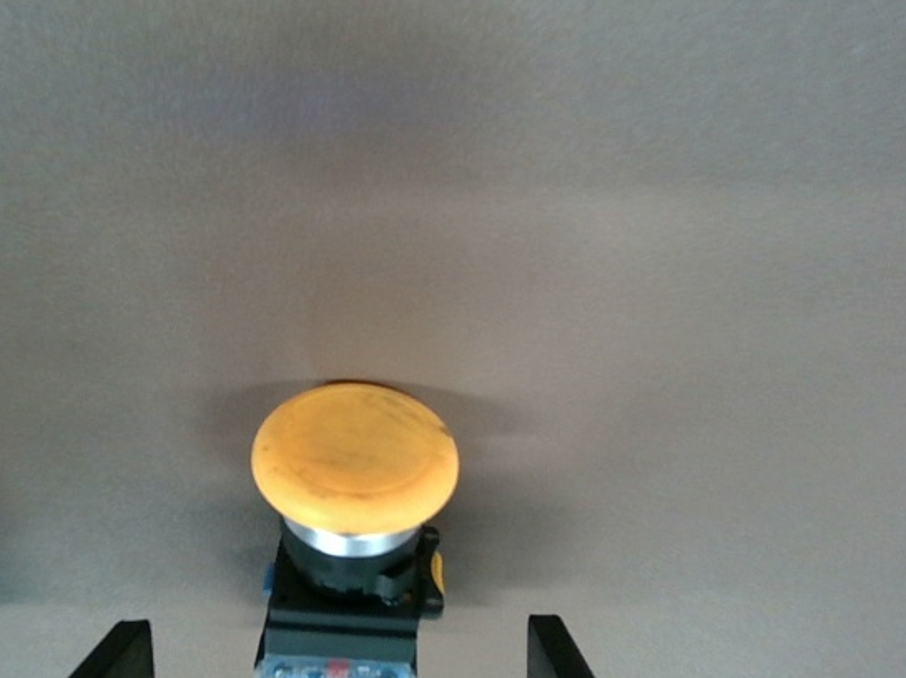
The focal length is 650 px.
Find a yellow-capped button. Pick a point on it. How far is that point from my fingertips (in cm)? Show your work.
Where the fingertips would meet: at (343, 632), depth ≈ 16.4 cm
Yellow-capped button: at (351, 457), depth ≈ 11.7 cm
Ahead = object depth − fingertip depth = 11.7 − 16.4 = -4.7 cm
Right of the fingertips ≈ 0.4 cm
Down from the fingertips ≈ -5.0 cm
Straight-line distance = √(ahead² + right² + down²) = √((-4.7)² + 0.4² + (-5.0)²) = 6.9 cm
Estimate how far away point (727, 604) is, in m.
0.17
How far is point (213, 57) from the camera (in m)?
0.10
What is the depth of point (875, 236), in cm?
11.7
